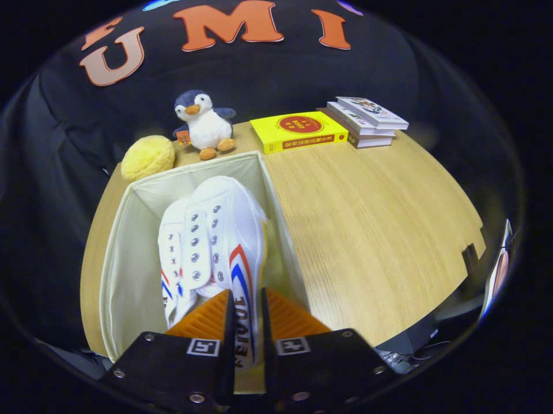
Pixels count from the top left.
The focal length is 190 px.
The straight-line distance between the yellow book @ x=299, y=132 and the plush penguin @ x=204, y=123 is 0.254 m.
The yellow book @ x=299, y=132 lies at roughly 0.485 m from the camera.
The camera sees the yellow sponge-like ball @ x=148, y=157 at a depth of 0.371 m.
